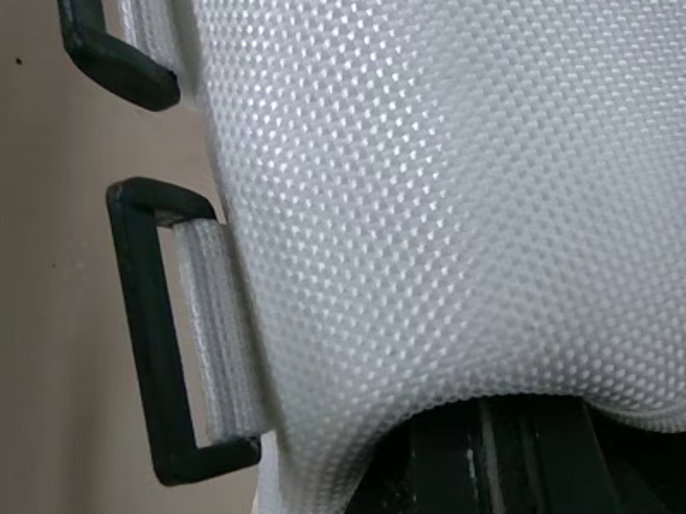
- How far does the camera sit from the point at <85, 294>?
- 123 millimeters.
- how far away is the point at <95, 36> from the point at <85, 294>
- 60 millimeters.
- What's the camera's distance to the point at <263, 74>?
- 79 millimeters.
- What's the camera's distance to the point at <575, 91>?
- 74 millimeters.
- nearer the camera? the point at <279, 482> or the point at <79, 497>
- The point at <279, 482>.
